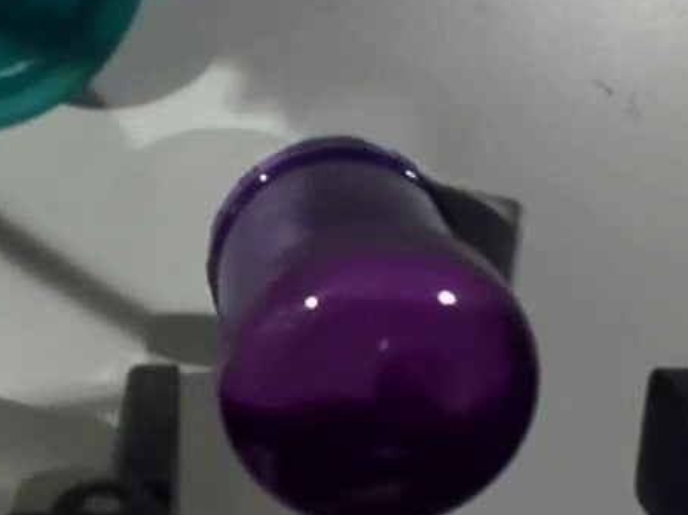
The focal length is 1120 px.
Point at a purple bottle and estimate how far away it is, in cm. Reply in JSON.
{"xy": [375, 372], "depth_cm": 14.9}
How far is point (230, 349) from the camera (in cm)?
15.5
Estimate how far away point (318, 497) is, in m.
0.157
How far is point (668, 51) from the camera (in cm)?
19.5
